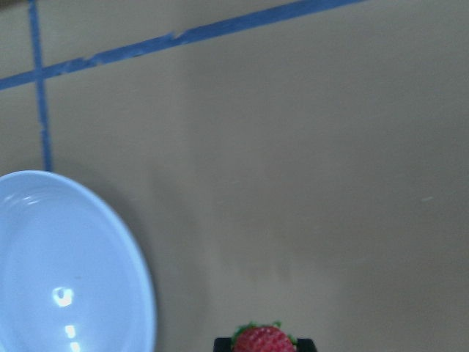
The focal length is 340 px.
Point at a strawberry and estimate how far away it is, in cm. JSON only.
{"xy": [253, 337], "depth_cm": 14.4}
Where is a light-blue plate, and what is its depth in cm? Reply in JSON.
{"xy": [77, 289], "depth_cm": 26.9}
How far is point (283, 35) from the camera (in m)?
0.216
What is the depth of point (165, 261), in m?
0.240
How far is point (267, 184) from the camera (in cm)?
22.1
